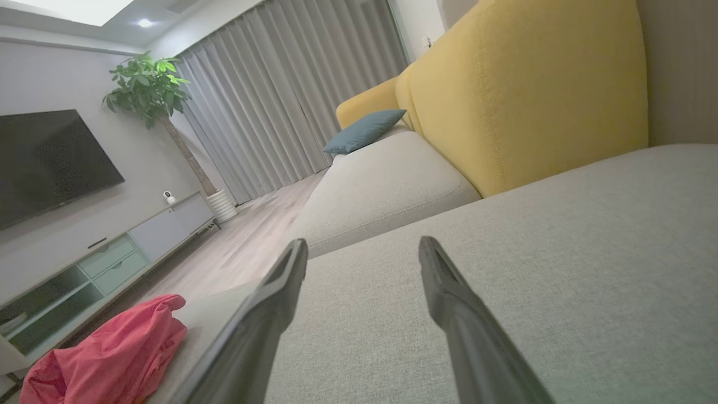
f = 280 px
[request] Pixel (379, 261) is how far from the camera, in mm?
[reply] It's about 399 millimeters away.
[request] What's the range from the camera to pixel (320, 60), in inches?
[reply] Somewhere near 132.5 inches.
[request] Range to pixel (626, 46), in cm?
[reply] Approximately 43.7 centimeters.
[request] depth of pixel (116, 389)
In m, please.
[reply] 0.316 meters.
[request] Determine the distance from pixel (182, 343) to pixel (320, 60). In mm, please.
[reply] Roughly 3668 millimeters in a straight line.
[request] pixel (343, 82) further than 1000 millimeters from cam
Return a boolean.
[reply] true
